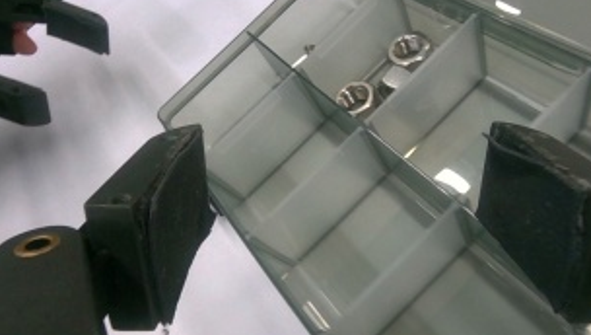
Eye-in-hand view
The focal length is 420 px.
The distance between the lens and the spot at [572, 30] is 186 millimeters.
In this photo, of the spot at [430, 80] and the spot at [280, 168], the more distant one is the spot at [280, 168].
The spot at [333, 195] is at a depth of 179 millimeters.
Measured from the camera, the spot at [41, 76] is 392 millimeters away.
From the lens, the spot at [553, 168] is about 73 millimeters away.
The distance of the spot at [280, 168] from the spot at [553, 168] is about 161 millimeters.
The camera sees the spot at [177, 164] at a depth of 84 millimeters.
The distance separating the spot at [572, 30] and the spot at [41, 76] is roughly 413 millimeters.
